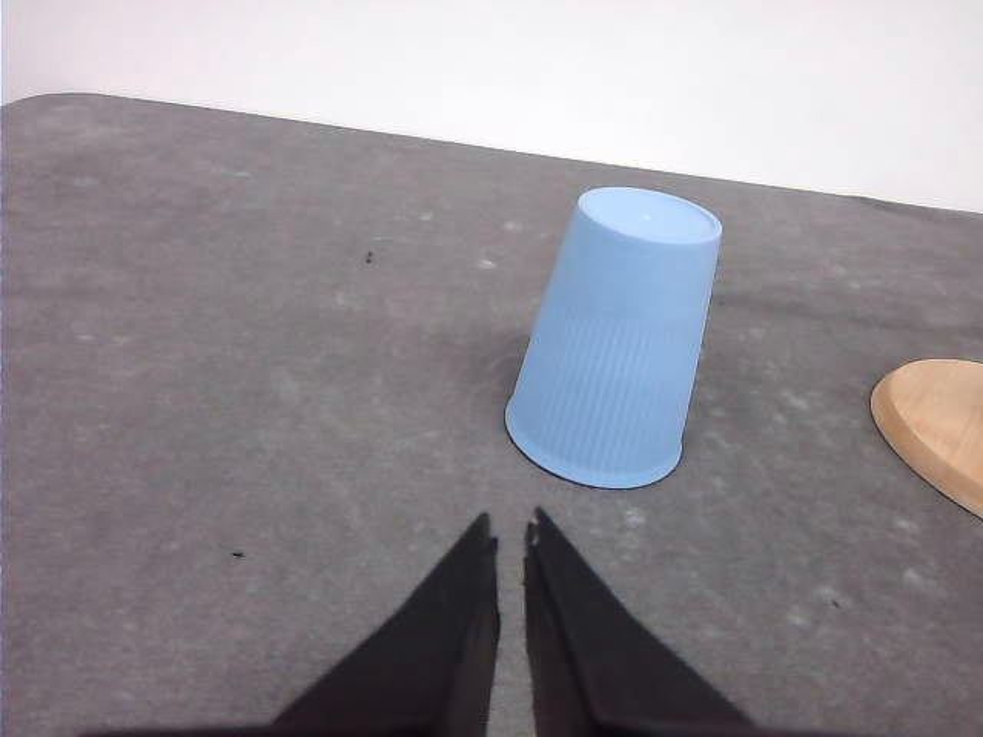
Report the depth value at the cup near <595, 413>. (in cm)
The depth is 28.7 centimeters.
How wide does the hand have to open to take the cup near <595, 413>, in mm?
My estimate is 68 millimeters.
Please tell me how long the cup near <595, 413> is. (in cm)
Somewhere around 12.7 centimeters.
